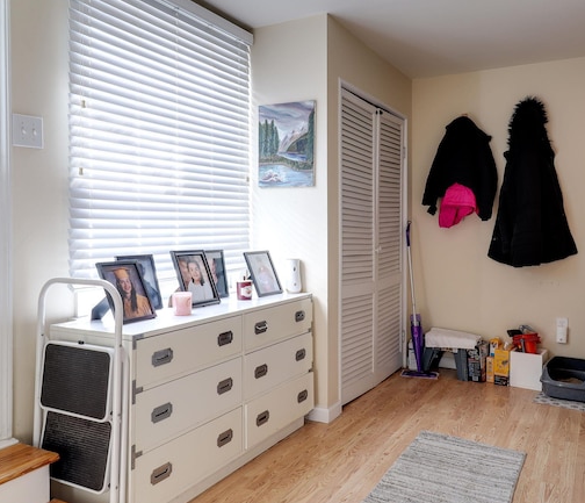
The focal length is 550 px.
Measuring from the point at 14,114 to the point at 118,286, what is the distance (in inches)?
31.3

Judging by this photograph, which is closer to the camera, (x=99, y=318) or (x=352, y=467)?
(x=99, y=318)

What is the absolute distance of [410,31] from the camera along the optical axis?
3525mm

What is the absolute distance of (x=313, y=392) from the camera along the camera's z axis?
338cm

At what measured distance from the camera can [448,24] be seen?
3410 millimetres

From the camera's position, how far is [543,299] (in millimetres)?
4373

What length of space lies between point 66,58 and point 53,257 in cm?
84

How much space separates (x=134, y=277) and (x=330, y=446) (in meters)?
1.43

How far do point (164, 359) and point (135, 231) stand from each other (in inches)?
28.8

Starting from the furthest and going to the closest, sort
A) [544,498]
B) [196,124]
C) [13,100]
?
[196,124] > [544,498] > [13,100]

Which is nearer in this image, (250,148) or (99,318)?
(99,318)

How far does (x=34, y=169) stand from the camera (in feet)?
7.06

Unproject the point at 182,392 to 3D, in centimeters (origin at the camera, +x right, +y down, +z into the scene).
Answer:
(-46, 59, 231)

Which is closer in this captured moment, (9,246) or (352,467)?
(9,246)

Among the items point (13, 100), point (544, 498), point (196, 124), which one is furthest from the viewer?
point (196, 124)

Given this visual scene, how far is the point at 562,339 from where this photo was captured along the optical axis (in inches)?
169

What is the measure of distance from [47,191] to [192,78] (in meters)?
1.13

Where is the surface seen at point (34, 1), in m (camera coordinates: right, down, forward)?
(-1.03, -1.00, 2.12)

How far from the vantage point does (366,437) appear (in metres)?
3.15

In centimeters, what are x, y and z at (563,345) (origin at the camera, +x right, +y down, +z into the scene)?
(207, 72, 432)

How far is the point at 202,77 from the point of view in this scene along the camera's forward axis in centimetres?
303

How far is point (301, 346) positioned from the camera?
10.5 feet

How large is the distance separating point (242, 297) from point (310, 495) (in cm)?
104
